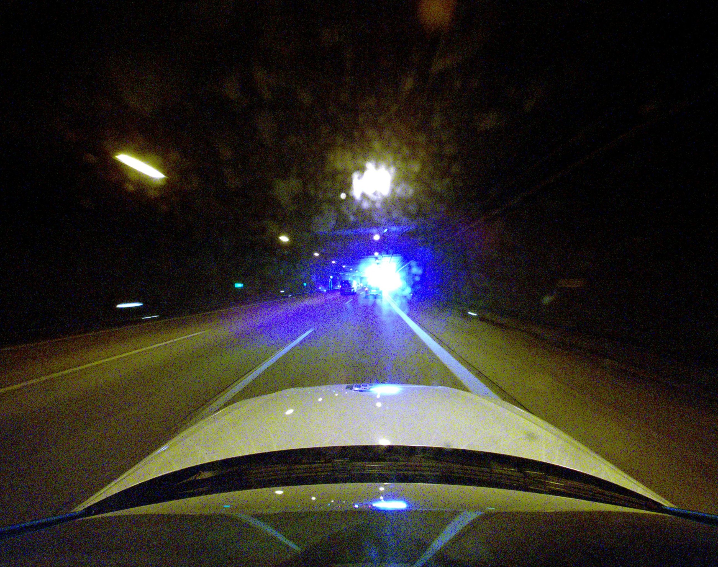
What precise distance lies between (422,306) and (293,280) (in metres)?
23.9

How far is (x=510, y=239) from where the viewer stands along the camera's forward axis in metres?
9.89

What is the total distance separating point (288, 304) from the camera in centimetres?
2066

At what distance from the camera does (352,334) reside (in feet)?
26.1

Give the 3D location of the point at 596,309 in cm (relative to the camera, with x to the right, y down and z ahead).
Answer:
(539, 63, 624)

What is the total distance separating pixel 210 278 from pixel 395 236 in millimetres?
15701

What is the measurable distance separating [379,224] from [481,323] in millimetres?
9416

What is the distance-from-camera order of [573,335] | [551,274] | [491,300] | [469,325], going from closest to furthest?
[573,335] < [551,274] < [469,325] < [491,300]

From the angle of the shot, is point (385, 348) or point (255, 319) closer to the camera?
point (385, 348)

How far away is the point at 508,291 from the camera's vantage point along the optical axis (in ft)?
33.7

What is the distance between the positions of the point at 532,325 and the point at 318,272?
149ft

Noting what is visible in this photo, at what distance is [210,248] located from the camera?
18491 millimetres

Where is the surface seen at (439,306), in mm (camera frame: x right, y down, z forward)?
(4757, 1502, 16932)

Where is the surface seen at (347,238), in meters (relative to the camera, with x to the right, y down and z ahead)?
(-1.61, -4.08, 25.75)

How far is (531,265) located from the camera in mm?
8655

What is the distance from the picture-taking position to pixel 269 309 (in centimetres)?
1644

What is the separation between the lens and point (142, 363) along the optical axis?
5.21m

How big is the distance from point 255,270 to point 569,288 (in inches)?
946

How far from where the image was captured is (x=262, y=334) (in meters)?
8.15

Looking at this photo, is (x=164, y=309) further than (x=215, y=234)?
No

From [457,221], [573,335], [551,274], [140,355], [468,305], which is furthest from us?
[468,305]

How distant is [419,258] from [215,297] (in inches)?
789
